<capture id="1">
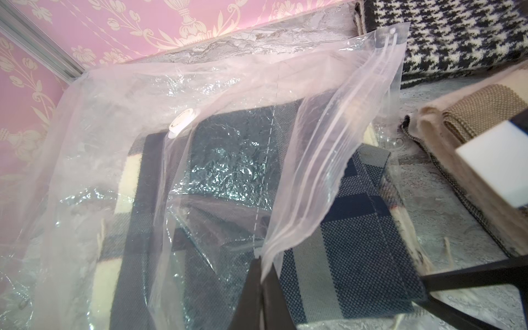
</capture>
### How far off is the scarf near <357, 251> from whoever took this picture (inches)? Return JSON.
{"answer_in": 6.7}

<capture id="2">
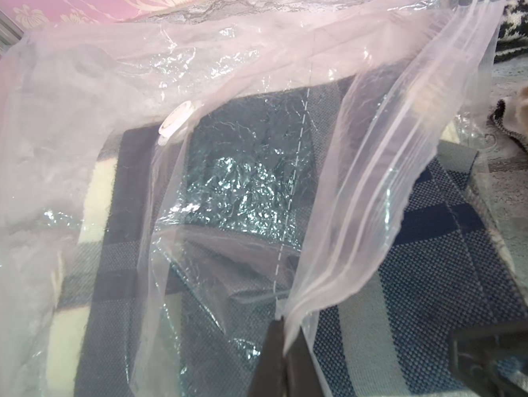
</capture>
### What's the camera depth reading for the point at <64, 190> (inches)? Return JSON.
{"answer_in": 13.4}

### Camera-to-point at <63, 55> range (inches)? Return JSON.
{"answer_in": 17.7}

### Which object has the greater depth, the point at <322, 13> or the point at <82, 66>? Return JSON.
{"answer": "point at <82, 66>"}

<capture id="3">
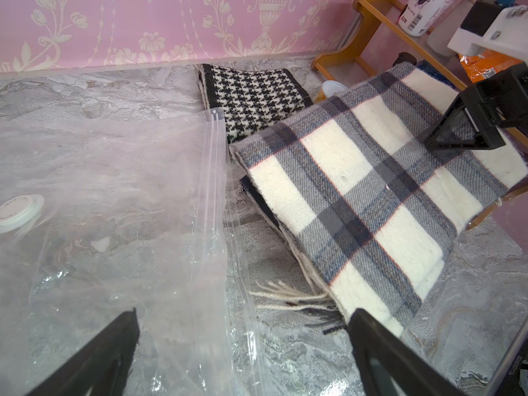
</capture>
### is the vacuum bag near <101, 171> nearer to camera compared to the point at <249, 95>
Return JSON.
{"answer": true}

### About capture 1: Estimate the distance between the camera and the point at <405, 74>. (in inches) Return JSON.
{"answer_in": 10.7}

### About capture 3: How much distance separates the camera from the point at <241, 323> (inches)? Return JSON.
{"answer_in": 10.8}

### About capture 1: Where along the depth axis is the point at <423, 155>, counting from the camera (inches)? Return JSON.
{"answer_in": 9.6}

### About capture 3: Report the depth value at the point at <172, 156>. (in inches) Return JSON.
{"answer_in": 13.9}

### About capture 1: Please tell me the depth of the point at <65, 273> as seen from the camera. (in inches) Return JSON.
{"answer_in": 10.2}

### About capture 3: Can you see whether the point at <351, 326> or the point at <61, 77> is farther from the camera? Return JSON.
{"answer": "point at <61, 77>"}

